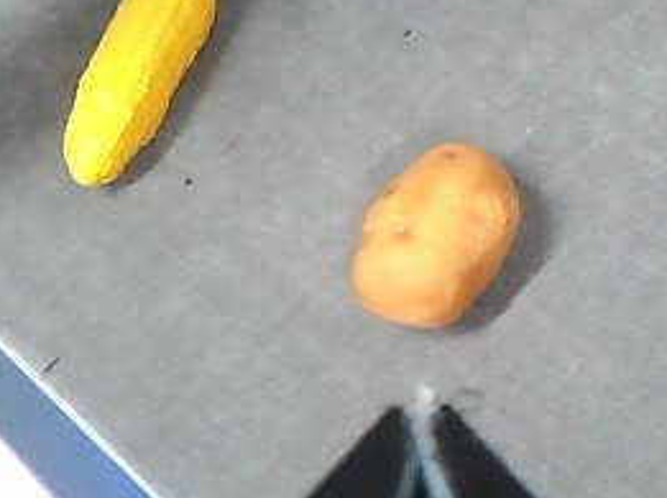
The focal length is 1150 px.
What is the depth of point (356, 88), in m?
0.594
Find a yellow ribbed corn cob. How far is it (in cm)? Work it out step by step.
Pixel: (162, 21)
Edge pixels: (94, 51), (174, 91)
Apparent span = √((174 − 94)² + (91 − 51)²) = 89 px
True span ≈ 4.3 cm
Distance = focal length × true span / apparent span = 1150 × 4.3 / 89 = 55.6 cm
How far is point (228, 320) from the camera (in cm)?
54.0
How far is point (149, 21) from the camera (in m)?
0.581
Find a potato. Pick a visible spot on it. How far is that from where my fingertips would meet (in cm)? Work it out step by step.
Where the fingertips would meet: at (423, 433), depth ≈ 13.4 cm
Potato: at (440, 228), depth ≈ 49.0 cm
Ahead = object depth − fingertip depth = 49.0 − 13.4 = 35.6 cm
Right of the fingertips ≈ 0.7 cm
Down from the fingertips ≈ -1.9 cm
Straight-line distance = √(ahead² + right² + down²) = √(35.6² + 0.7² + (-1.9)²) = 35.7 cm
